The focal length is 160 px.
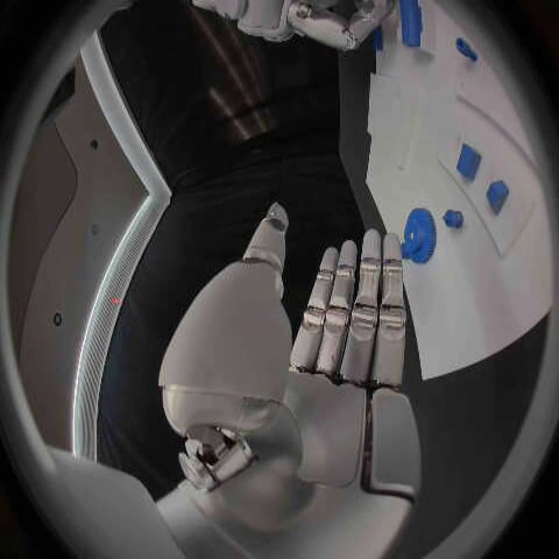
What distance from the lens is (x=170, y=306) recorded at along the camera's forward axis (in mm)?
924

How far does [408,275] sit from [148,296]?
1526 millimetres

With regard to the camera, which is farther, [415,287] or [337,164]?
[337,164]

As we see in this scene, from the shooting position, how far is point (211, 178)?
4.847 feet

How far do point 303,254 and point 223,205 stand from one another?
31.52 inches

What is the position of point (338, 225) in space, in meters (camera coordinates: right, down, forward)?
(0.346, -0.259, 0.879)

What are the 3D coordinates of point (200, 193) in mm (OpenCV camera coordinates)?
(-809, -699, 1392)

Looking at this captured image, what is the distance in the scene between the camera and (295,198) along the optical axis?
1.044 meters

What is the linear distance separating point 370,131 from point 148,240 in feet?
6.341

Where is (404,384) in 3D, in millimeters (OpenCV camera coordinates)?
(224, 152, 204)

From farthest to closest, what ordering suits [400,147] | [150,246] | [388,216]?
[150,246]
[388,216]
[400,147]

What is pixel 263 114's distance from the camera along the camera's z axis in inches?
39.65

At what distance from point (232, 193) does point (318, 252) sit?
0.879 metres

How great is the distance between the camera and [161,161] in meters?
1.334

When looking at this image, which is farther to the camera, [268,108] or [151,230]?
[151,230]

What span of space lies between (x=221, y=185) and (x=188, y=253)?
633 millimetres

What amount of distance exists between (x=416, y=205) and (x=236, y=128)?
1472 millimetres

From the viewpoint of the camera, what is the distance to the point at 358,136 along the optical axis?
1.130 feet

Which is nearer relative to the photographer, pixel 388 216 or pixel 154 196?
pixel 388 216

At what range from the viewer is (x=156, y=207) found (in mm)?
1391

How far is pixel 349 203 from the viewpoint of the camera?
0.927 meters

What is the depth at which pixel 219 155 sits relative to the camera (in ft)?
4.243

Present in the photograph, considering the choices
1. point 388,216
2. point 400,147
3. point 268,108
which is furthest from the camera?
point 268,108
